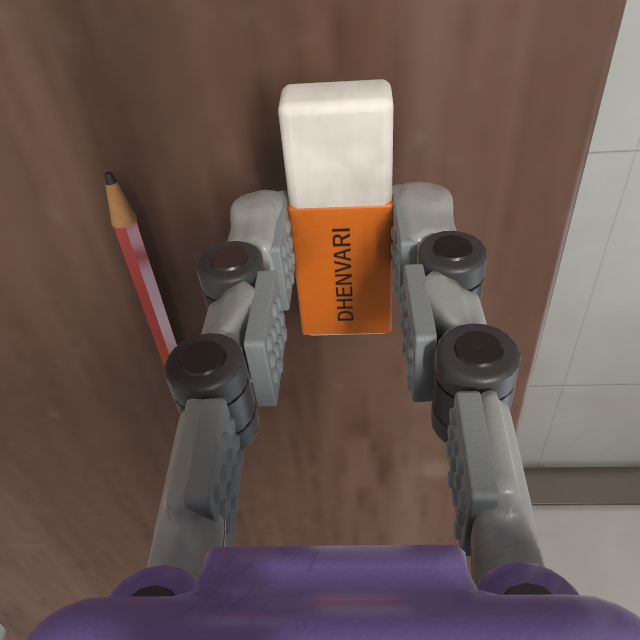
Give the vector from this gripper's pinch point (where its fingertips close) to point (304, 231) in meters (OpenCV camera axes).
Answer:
(-0.008, -0.006, 0.004)

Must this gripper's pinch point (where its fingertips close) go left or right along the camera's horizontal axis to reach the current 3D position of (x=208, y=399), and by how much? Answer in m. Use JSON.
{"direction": "left", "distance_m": 0.022}

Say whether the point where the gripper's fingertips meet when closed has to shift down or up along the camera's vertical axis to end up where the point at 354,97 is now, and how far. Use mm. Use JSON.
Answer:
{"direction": "up", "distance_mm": 28}

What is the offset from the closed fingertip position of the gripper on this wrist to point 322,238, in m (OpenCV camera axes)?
(-0.004, -0.005, 0.005)

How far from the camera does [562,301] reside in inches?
49.25

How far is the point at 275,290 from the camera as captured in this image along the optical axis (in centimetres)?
11.3

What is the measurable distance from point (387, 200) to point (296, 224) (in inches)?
0.80

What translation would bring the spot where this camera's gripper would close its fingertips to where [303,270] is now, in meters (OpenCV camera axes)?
(-0.008, 0.002, 0.011)

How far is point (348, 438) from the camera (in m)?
0.257

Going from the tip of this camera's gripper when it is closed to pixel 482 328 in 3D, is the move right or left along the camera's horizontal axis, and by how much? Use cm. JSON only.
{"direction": "right", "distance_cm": 2.1}

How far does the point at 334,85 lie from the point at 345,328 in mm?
59

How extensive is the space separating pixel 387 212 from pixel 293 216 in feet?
0.066

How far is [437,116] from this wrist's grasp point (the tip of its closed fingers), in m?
0.056

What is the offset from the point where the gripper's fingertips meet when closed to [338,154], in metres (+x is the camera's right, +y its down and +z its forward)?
(-0.001, -0.019, -0.009)

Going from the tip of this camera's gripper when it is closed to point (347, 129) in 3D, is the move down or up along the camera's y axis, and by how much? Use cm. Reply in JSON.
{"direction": "up", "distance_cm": 2.3}

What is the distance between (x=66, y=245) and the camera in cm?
19.2

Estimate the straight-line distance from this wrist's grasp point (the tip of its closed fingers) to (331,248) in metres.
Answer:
0.007

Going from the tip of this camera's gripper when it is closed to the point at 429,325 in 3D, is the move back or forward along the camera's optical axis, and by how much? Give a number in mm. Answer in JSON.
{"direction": "back", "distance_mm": 29}

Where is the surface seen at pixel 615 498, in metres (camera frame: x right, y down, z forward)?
(0.766, 0.463, 1.578)

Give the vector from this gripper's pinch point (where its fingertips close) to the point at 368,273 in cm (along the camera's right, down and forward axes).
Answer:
(0.7, 0.3, 1.1)
